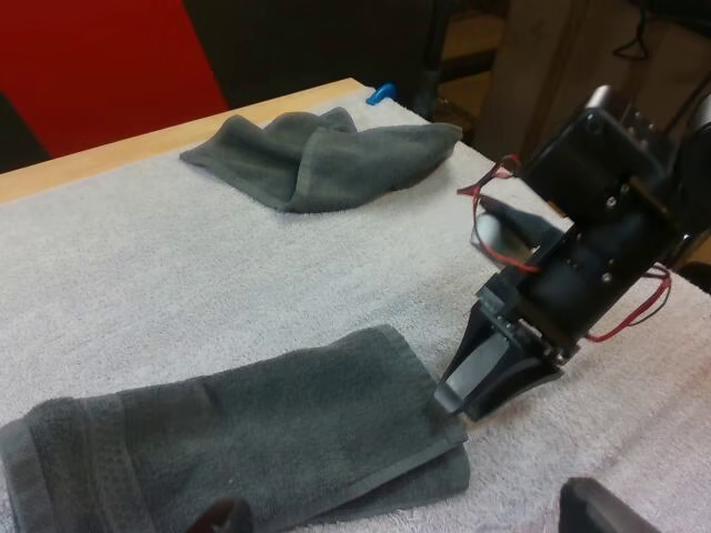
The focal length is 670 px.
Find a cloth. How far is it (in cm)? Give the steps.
Pixel: (309, 163)
Edges: (209, 170), (453, 149)
Apparent span = √((453 - 209)² + (170 - 149)²) = 245 px
Actual span ≈ 24.9 cm
Depth = focal length × actual span / apparent span = 670 × 24.9 / 245 = 68.1 cm
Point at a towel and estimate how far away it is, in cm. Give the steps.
Pixel: (297, 433)
Edges: (13, 502), (436, 407)
Apparent span = √((436 - 13)² + (502 - 407)²) = 434 px
Actual span ≈ 26.6 cm
Depth = focal length × actual span / apparent span = 670 × 26.6 / 434 = 41.1 cm
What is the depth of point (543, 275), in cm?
41.2
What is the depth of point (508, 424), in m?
0.49
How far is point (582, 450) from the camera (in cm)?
48.2
